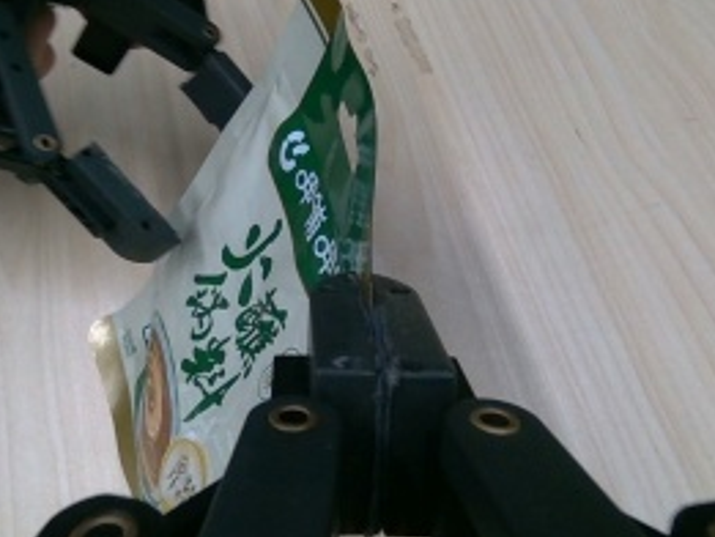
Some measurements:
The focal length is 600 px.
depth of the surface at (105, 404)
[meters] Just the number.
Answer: 0.240
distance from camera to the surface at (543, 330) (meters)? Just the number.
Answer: 0.258
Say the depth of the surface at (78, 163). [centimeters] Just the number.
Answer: 18.0
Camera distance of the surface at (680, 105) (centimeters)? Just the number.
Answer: 30.4
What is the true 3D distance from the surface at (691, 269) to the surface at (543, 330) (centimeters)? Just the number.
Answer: 7.1
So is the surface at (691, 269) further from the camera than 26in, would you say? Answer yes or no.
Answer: No
